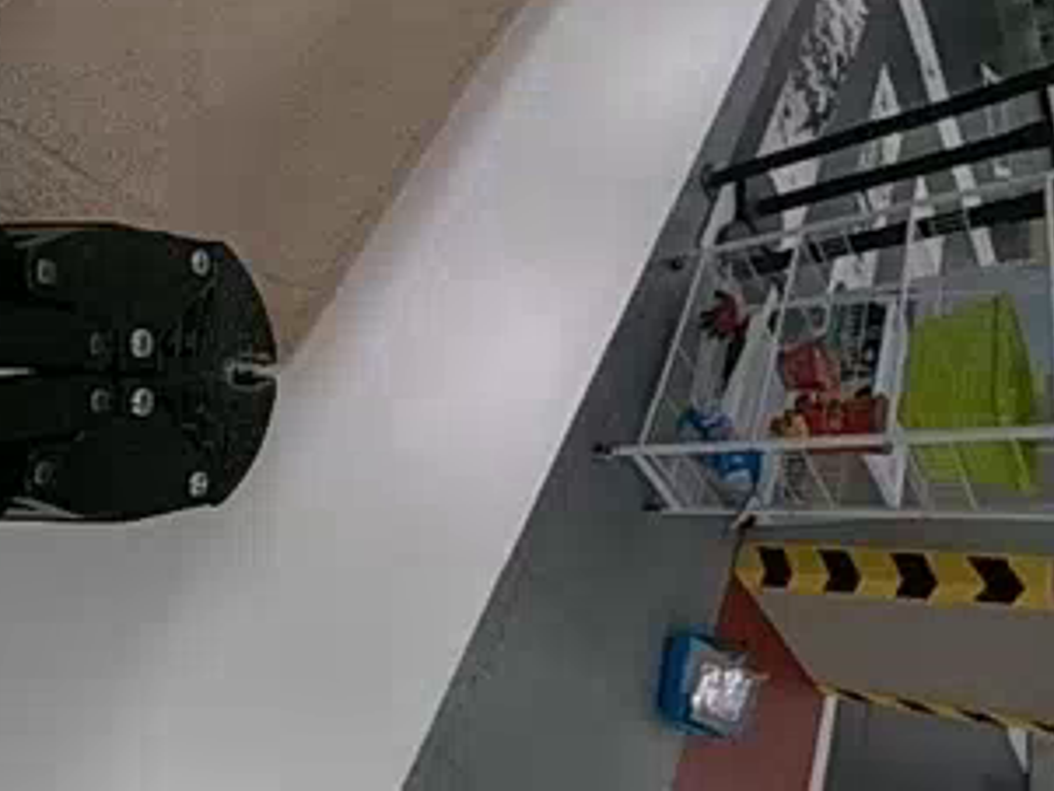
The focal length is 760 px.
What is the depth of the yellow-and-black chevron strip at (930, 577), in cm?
193.1
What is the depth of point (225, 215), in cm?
30.9
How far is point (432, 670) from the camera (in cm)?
35.0
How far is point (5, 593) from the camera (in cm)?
23.1
